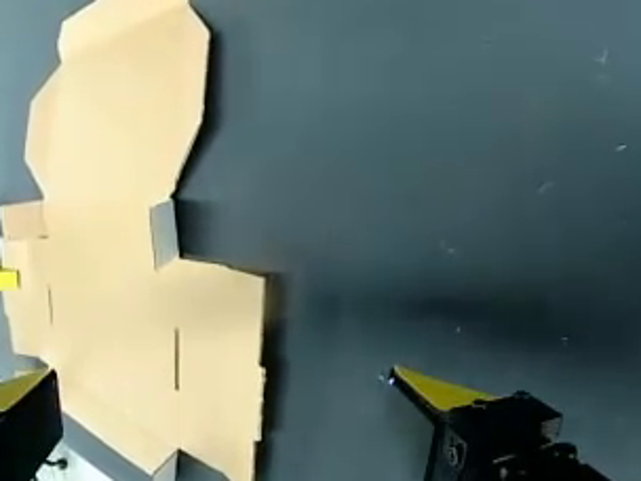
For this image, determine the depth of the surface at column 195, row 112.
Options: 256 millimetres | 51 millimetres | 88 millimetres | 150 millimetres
256 millimetres
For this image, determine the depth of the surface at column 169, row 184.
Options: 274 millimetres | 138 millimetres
274 millimetres
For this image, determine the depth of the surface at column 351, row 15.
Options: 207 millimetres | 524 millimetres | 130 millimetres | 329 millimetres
207 millimetres
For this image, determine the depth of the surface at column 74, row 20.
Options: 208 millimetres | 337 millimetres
337 millimetres
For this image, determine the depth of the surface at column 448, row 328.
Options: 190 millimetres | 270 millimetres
190 millimetres
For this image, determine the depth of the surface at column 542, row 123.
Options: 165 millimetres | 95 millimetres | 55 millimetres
165 millimetres
